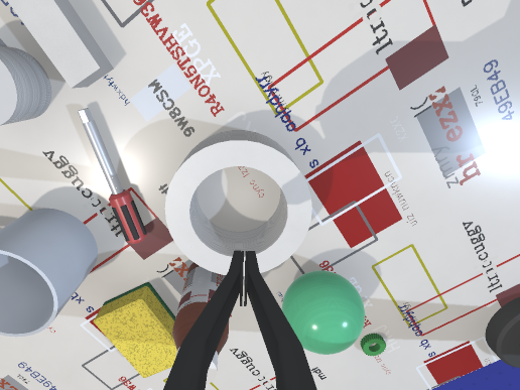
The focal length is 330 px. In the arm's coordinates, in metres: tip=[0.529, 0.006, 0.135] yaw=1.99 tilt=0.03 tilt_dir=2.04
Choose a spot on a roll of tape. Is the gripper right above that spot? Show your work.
Roll of tape: pixel (220, 241)
Going straight down, the gripper lands at: (242, 197)
Offset right in the image ~ -0.019 m
Offset up in the image ~ -0.032 m
Image right, in the arm's axes = (cos(yaw), sin(yaw)) = (cos(1.99), sin(1.99)) = (-0.407, 0.913)
Image up, in the arm's axes = (-sin(yaw), cos(yaw)) = (-0.913, -0.407)
Move = offset right * image right + offset up * image up = -0.019 * (-0.407, 0.913) + (-0.032) * (-0.913, -0.407) = (0.037, -0.004) m
New position = tip + move = (0.529, 0.006) + (0.037, -0.004) = (0.566, 0.002) m
Distance to move = sqrt(0.037**2 + (-0.004)**2) = 0.037 m
Lined up (within 0.02 m)? 0.037 >= 0.02, so no
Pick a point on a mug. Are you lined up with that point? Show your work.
Mug: pixel (10, 281)
Going straight down, the gripper lands at: (242, 197)
Offset right in the image ~ -0.210 m
Offset up in the image ~ -0.075 m
Image right, in the arm's axes = (cos(yaw), sin(yaw)) = (cos(1.99), sin(1.99)) = (-0.407, 0.913)
Image up, in the arm's axes = (-sin(yaw), cos(yaw)) = (-0.913, -0.407)
Move = offset right * image right + offset up * image up = -0.210 * (-0.407, 0.913) + (-0.075) * (-0.913, -0.407) = (0.154, -0.161) m
New position = tip + move = (0.529, 0.006) + (0.154, -0.161) = (0.683, -0.155) m
Distance to move = sqrt(0.154**2 + (-0.161)**2) = 0.223 m
Lined up (within 0.02 m)? 0.223 >= 0.02, so no
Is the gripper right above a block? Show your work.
Block: pixel (60, 32)
Going straight down, the gripper lands at: (242, 197)
Offset right in the image ~ -0.125 m
Offset up in the image ~ 0.125 m
Image right, in the arm's axes = (cos(yaw), sin(yaw)) = (cos(1.99), sin(1.99)) = (-0.407, 0.913)
Image up, in the arm's axes = (-sin(yaw), cos(yaw)) = (-0.913, -0.407)
Move = offset right * image right + offset up * image up = -0.125 * (-0.407, 0.913) + 0.125 * (-0.913, -0.407) = (-0.063, -0.165) m
New position = tip + move = (0.529, 0.006) + (-0.063, -0.165) = (0.466, -0.159) m
Distance to move = sqrt((-0.063)**2 + (-0.165)**2) = 0.177 m
Lined up (within 0.02 m)? 0.177 >= 0.02, so no
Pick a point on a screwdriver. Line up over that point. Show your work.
Screwdriver: pixel (119, 195)
Going straight down, the gripper lands at: (242, 197)
Offset right in the image ~ -0.105 m
Offset up in the image ~ 0.006 m
Image right, in the arm's axes = (cos(yaw), sin(yaw)) = (cos(1.99), sin(1.99)) = (-0.407, 0.913)
Image up, in the arm's axes = (-sin(yaw), cos(yaw)) = (-0.913, -0.407)
Move = offset right * image right + offset up * image up = -0.105 * (-0.407, 0.913) + 0.006 * (-0.913, -0.407) = (0.037, -0.098) m
New position = tip + move = (0.529, 0.006) + (0.037, -0.098) = (0.566, -0.092) m
Distance to move = sqrt(0.037**2 + (-0.098)**2) = 0.105 m
Lined up before moving (within 0.02 m)? 0.105 >= 0.02, so no
